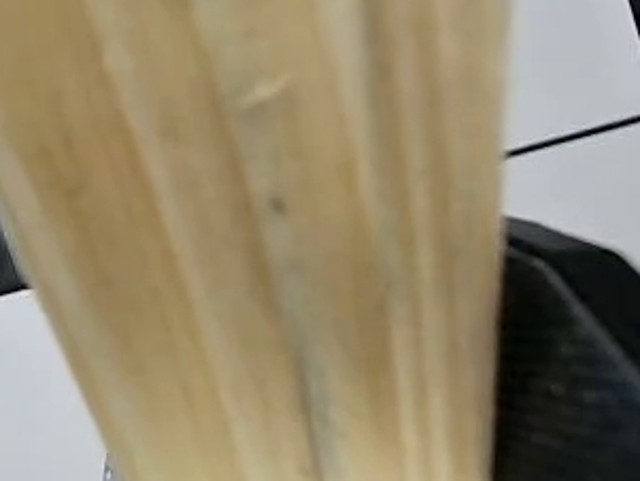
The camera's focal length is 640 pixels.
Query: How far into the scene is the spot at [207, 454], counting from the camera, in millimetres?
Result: I'd estimate 76 millimetres.
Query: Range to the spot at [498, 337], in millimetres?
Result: 79 millimetres.
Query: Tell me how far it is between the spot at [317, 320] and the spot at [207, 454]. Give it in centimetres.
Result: It's about 2 centimetres.
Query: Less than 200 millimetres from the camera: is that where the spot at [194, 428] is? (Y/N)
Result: Y.
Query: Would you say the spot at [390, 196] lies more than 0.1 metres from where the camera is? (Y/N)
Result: N.
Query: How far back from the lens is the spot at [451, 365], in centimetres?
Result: 8 centimetres or so.
